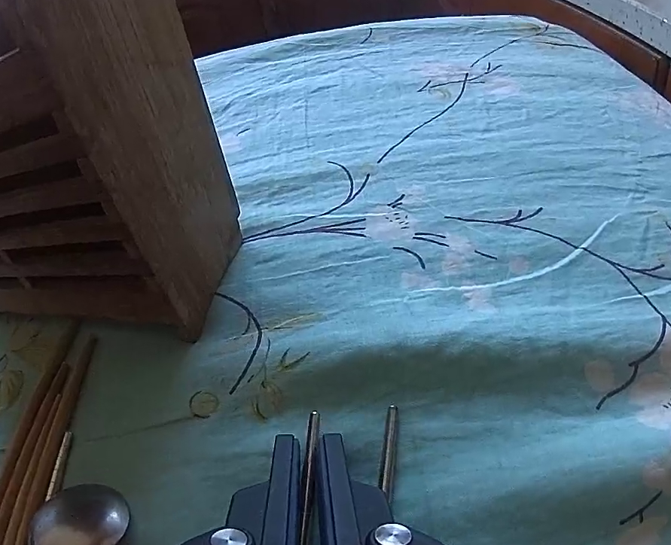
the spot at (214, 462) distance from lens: 12 centimetres.
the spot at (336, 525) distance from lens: 8 centimetres.
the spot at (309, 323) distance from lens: 16 centimetres.
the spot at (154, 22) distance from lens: 12 centimetres.
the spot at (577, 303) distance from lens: 14 centimetres.
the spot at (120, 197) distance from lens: 12 centimetres.
